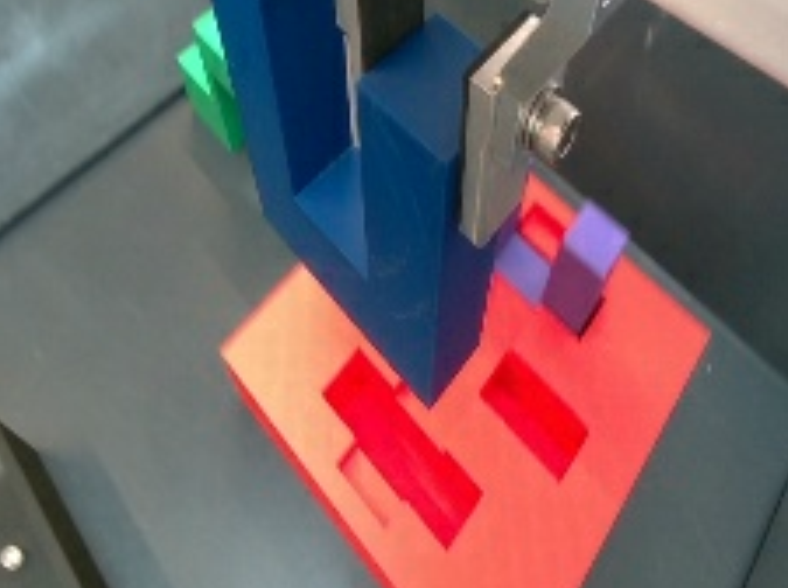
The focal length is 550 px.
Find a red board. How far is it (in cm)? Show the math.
Location: (485, 512)
Edges: (346, 535), (665, 296)
Size in pixels = √((665 − 346)² + (535 − 296)²) = 399 px
True size ≈ 24.3 cm
Distance = focal length × true size / size in pixels = 550 × 24.3 / 399 = 33.5 cm
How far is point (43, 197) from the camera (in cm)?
45.9
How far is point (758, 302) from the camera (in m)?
0.399
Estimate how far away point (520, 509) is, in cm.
31.5
